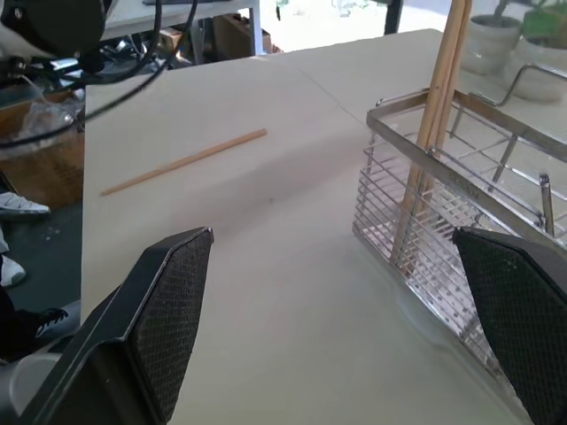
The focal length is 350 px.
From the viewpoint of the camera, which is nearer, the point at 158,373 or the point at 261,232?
the point at 158,373

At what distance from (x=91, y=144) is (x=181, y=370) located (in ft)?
1.610

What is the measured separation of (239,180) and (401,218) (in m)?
0.204

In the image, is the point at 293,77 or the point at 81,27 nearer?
the point at 81,27

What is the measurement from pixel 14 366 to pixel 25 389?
0.026 m

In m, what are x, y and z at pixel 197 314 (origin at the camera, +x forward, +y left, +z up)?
(0.088, 0.021, -0.026)

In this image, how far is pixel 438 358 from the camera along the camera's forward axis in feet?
0.851

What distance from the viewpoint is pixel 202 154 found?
460mm

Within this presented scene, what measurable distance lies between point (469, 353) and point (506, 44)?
560mm

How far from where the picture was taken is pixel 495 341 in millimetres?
82

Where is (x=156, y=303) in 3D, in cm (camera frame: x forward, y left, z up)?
(6.6, 2.3, -1.7)

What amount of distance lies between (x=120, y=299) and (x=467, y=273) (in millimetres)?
88

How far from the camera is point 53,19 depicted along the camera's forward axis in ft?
0.775

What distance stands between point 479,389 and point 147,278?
0.874ft

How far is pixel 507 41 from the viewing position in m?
0.584

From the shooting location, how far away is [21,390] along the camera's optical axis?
1.158ft

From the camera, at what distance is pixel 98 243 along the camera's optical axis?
355mm

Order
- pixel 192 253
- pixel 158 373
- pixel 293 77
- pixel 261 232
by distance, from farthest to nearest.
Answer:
1. pixel 293 77
2. pixel 261 232
3. pixel 192 253
4. pixel 158 373

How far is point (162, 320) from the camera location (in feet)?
0.222

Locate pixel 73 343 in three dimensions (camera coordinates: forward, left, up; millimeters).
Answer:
(57, 34, -22)

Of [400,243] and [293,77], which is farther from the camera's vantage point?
[293,77]

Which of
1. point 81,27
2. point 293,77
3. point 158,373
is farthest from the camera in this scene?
point 293,77

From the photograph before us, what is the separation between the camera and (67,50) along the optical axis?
0.257 m
